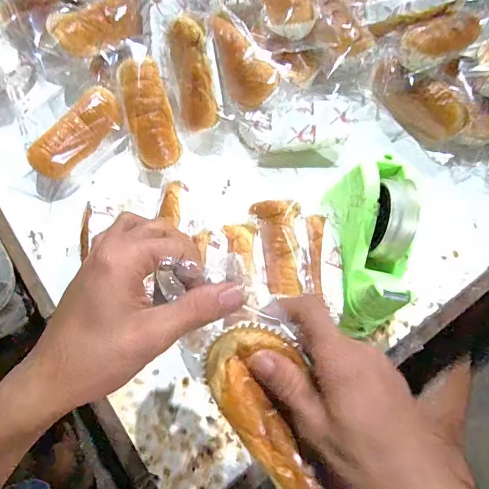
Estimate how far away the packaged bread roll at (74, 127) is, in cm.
52.5
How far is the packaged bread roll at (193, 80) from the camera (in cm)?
52.4
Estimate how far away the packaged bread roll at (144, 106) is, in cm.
52.4
